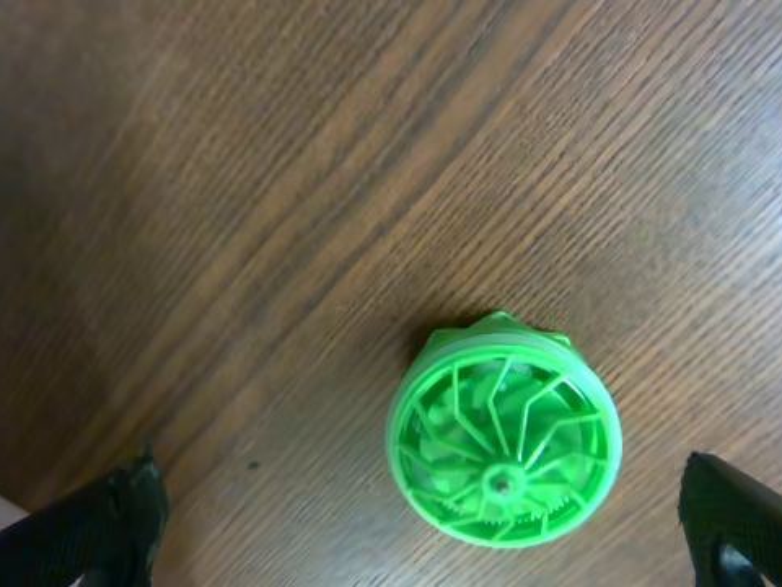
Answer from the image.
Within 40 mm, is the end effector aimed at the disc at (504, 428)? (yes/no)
Yes
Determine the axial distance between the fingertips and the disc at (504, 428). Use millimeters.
Approximately 18 mm
